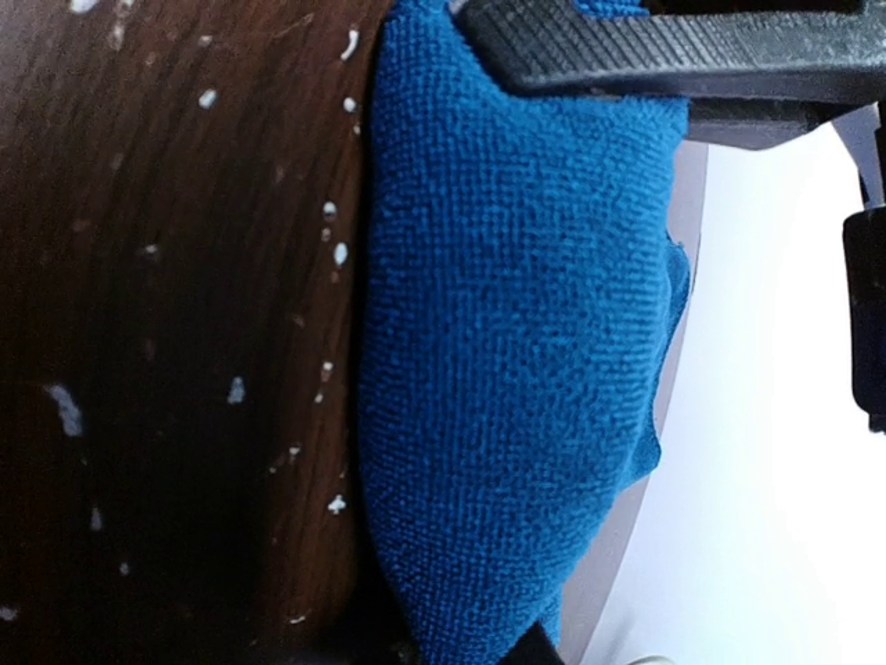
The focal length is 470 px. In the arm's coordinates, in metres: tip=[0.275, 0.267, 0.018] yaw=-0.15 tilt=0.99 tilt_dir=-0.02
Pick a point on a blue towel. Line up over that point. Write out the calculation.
Blue towel: at (530, 276)
Spot straight below the gripper: (420, 564)
Gap right in the image ≈ -0.009 m (measured in the arm's xy plane; from this camera angle, the point appears right of the landing spot)
Gap up in the image ≈ 0.069 m
Image right, in the arm's axes = (cos(yaw), sin(yaw)) = (cos(-0.15), sin(-0.15)) = (0.989, -0.149)
Image up, in the arm's axes = (-sin(yaw), cos(yaw)) = (0.149, 0.989)
Move = gap right × image right + gap up × image up = -0.009 × (0.989, -0.149) + 0.069 × (0.149, 0.989) = (0.001, 0.070) m
New position = tip + move = (0.275, 0.267) + (0.001, 0.070) = (0.276, 0.337) m
Distance to move = √(0.001² + 0.070²) = 0.070 m
Lined up to begin with (within 0.02 m)? 0.070 ≥ 0.02, so no
